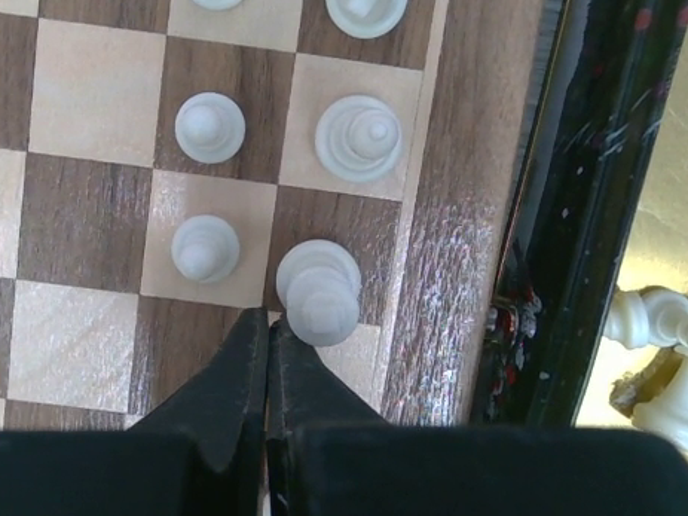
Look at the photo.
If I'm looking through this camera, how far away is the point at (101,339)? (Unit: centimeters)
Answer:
15 cm.
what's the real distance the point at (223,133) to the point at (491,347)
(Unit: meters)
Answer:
0.09 m.
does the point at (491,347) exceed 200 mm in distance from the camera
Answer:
No.
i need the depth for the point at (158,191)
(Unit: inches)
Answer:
6 in.
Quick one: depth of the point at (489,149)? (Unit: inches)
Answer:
6 in.
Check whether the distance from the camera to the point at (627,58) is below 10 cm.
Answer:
No.
